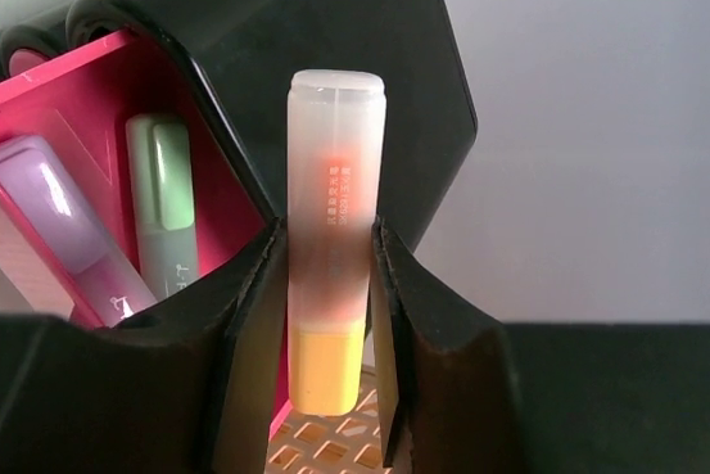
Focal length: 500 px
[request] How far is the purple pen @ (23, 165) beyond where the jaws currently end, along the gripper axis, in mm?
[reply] Approximately 14 mm.
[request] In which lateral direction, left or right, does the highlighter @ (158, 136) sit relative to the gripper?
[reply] Left.
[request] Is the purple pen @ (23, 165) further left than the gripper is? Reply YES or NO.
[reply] YES.
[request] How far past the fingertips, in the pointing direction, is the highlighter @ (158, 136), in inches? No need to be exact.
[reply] Approximately 2 in.
